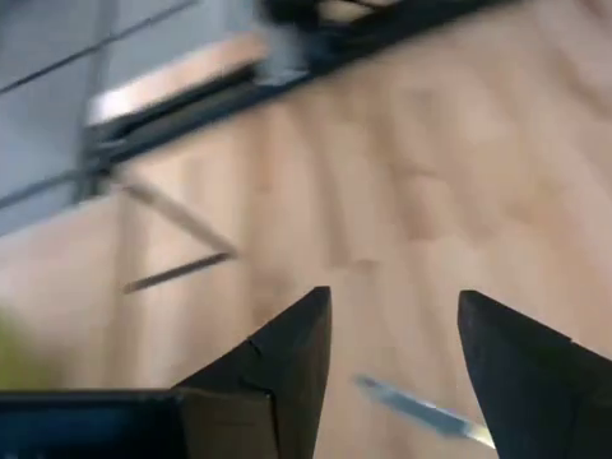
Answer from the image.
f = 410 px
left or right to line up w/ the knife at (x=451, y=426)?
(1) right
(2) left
(1) right
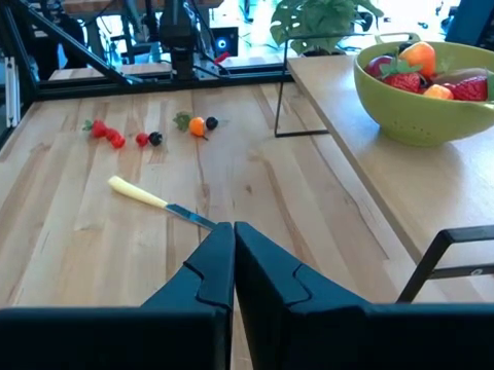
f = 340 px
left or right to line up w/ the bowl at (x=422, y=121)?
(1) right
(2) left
(1) right
